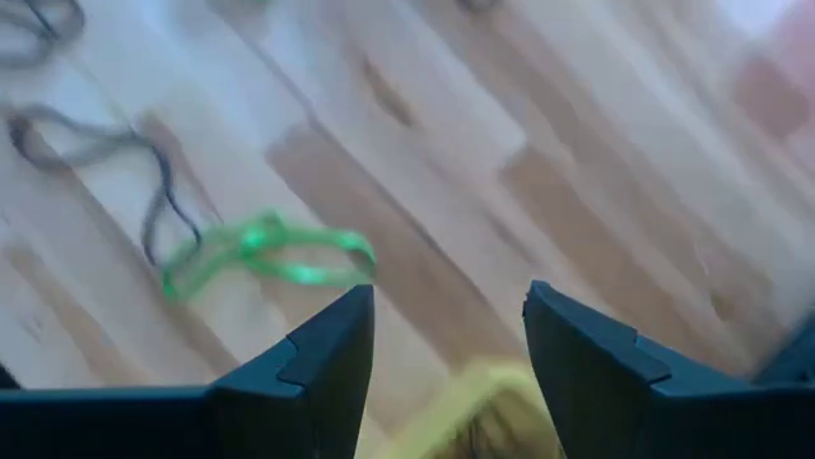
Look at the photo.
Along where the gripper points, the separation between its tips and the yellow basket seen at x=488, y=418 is 9cm.
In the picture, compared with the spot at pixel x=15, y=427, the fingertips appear higher.
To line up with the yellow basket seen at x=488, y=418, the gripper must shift right.
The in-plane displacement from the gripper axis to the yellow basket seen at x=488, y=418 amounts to 3cm to the right and 13cm down.
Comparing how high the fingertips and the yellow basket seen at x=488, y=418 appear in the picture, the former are higher.
